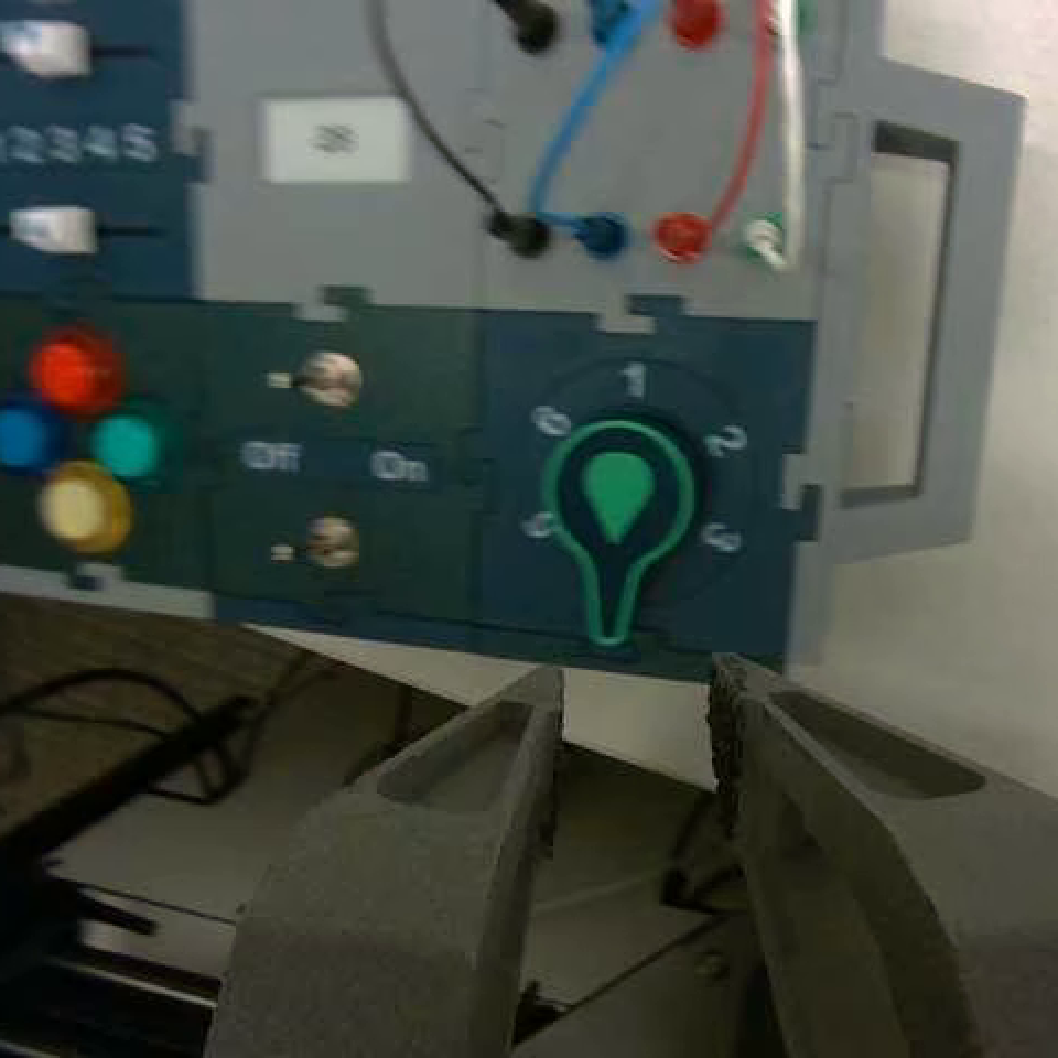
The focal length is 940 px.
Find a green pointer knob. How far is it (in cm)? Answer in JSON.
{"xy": [618, 472], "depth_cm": 25.9}
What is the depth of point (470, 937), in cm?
7.0
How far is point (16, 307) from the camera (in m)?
0.325
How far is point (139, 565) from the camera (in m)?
0.332
